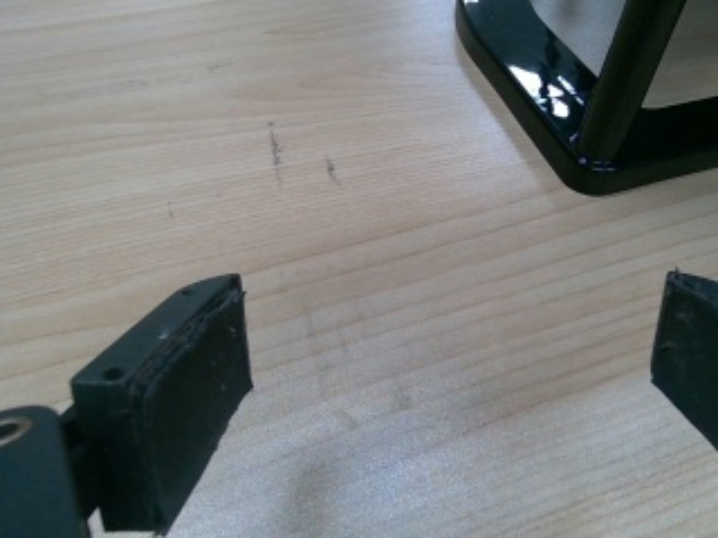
Question: If I'm looking through this camera, how far away is the point at (185, 128)? Roughly is fine.
Answer: Roughly 221mm.

Question: If I'm looking through this camera, how far away is the point at (283, 86)? Roughly is fine.
Answer: Roughly 237mm.

Question: If I'm looking through this camera, how far away is the point at (375, 382)? Roughly is fine.
Answer: Roughly 143mm.

